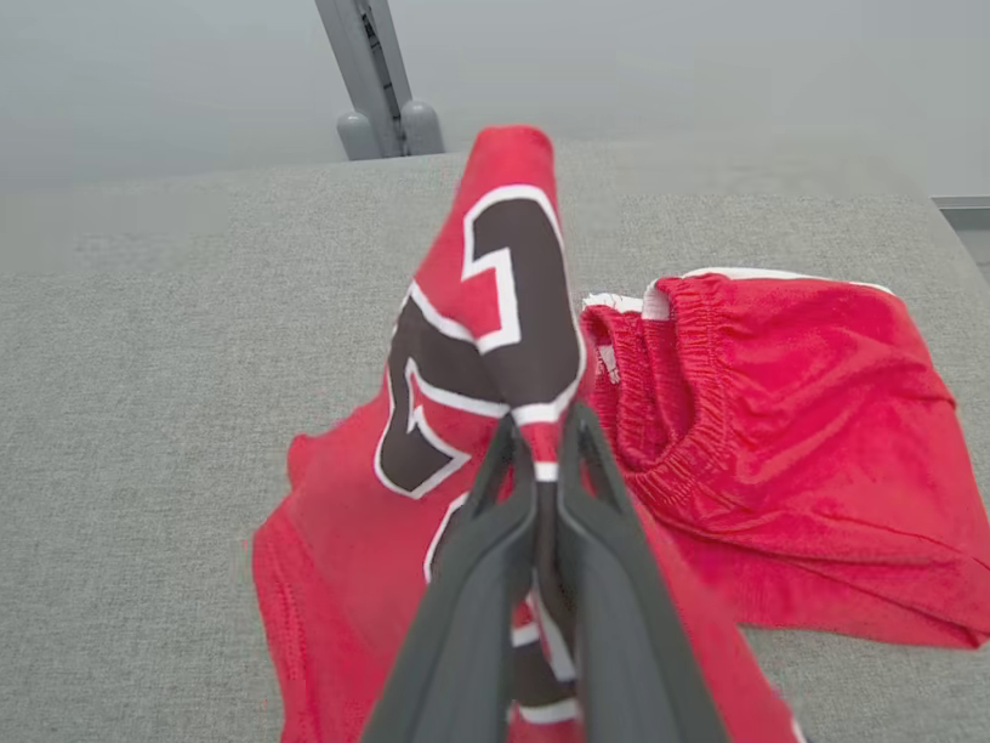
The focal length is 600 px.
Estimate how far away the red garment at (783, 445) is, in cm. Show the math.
True size ≈ 14.7 cm
Opposite edges: (735, 270), (835, 630)
Size in the image = √((835 - 735)² + (630 - 270)²) = 374 px
Depth = focal length · true size / size in the image = 600 · 14.7 / 374 = 23.6 cm
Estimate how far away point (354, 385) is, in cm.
29.2
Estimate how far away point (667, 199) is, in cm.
37.2
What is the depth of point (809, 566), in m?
0.220
